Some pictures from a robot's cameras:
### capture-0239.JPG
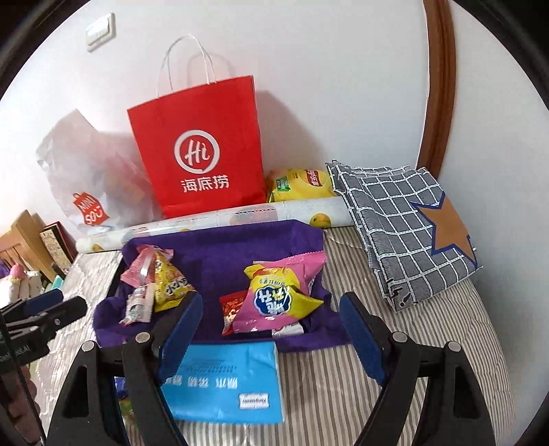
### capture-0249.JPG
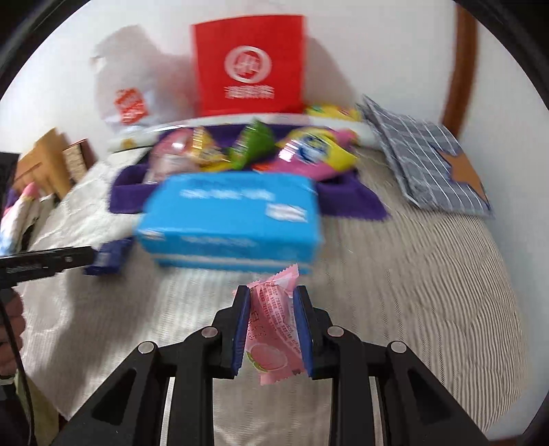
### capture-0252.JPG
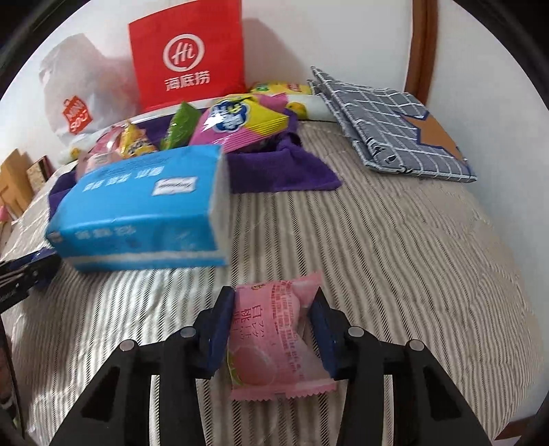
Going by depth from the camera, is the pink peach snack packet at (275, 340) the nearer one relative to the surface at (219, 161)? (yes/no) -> Yes.
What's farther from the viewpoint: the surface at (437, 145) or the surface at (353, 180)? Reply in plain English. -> It would be the surface at (437, 145).
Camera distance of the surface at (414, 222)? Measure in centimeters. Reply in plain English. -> That's 17.8cm.
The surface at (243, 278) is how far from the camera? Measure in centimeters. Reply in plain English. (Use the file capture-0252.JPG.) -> The depth is 14.0cm.
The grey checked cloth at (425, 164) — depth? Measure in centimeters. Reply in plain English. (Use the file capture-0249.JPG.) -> The grey checked cloth at (425, 164) sits about 29.3cm away.
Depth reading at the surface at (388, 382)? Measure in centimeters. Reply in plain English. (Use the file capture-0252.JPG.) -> Roughly 8.8cm from the viewpoint.
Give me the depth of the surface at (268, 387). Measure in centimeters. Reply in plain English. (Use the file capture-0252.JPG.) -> It's roughly 7.6cm from the lens.
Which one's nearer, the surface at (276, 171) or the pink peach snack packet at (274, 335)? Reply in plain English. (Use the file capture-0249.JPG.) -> Pretty sure it's the pink peach snack packet at (274, 335).
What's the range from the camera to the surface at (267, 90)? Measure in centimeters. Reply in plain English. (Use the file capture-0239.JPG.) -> That's 35.9cm.
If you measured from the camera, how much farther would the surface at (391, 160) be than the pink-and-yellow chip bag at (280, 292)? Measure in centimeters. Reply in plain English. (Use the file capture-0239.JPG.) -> The surface at (391, 160) is 26.5cm farther back.
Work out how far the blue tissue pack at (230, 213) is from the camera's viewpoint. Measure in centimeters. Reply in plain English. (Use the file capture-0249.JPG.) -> It's about 16.2cm away.
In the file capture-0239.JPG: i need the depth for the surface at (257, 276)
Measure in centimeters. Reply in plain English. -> That's 22.8cm.
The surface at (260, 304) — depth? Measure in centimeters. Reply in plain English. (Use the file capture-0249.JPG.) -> I'd say 11.4cm.
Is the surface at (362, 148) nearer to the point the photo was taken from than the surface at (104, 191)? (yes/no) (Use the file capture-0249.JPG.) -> No.
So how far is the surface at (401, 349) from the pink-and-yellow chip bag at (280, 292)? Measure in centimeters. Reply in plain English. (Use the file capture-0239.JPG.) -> That's roughly 15.7cm.
